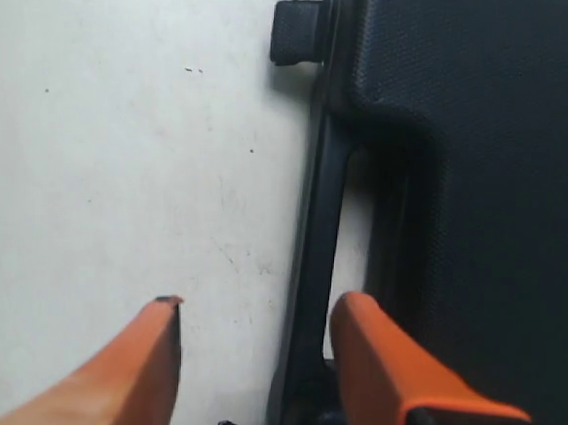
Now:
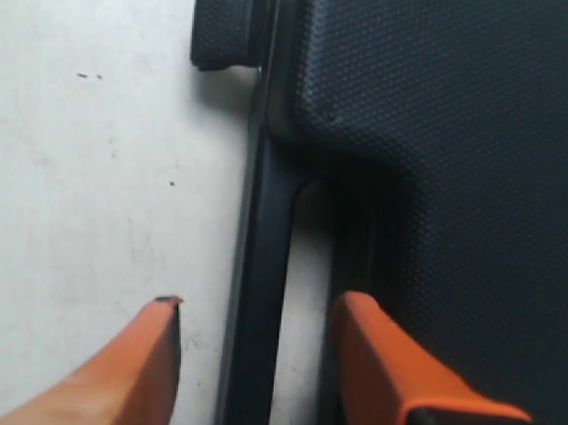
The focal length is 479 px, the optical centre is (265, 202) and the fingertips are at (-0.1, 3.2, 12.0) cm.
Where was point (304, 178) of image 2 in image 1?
[353, 144]
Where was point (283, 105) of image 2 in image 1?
[340, 89]
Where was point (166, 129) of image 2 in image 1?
[248, 110]
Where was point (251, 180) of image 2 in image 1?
[315, 148]
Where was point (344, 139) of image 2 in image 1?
[384, 115]
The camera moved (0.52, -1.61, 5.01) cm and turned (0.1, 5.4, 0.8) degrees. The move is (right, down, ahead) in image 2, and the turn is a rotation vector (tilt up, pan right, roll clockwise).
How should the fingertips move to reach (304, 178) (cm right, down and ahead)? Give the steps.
In image 1: (353, 144)
Lens distortion: small
Without the rotation = (353, 144) rotated by (-0.1, -5.4, -0.8) degrees = (306, 145)
Parallax in y = 145 - 178 = -33 px
Pixels from centre = 145 - 202 = -57 px
Depth = (focal length * move down - pixels from centre * move ahead) / parallax = (479 * (-1.61) - (-57) * 5.01) / (-33) = (-771.19 - (-285.57)) / (-33) = -485.62 / (-33) = 14.7 cm
Right of the camera = (x - centre x) * depth / focal length = (304 - 265) * 14.7 / 479 = 1.2 cm
Down from the camera = (y - centre y) * depth / focal length = (178 - 202) * 14.7 / 479 = -0.7 cm
From the fingertips = (right, down, depth) - fingertips = (1.2, -0.7, 14.7) - (-0.1, 3.2, 12.0) = (1.3, -3.9, 2.7) cm
Between the fingers? no
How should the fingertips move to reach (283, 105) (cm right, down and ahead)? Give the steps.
In image 1: (340, 89)
Lens distortion: small
Without the rotation = (340, 89) rotated by (-0.1, -5.4, -0.8) degrees = (293, 90)
Parallax in y = 90 - 105 = -15 px
Pixels from centre = 90 - 202 = -112 px
Depth = (focal length * move down - pixels from centre * move ahead) / parallax = (479 * (-1.61) - (-112) * 5.01) / (-15) = (-771.19 - (-561.12)) / (-15) = -210.07 / (-15) = 14.0 cm
Right of the camera = (x - centre x) * depth / focal length = (283 - 265) * 14.0 / 479 = 0.5 cm
Down from the camera = (y - centre y) * depth / focal length = (105 - 202) * 14.0 / 479 = -2.8 cm
From the fingertips = (right, down, depth) - fingertips = (0.5, -2.8, 14.0) - (-0.1, 3.2, 12.0) = (0.6, -6.0, 2.0) cm
Between the fingers? no
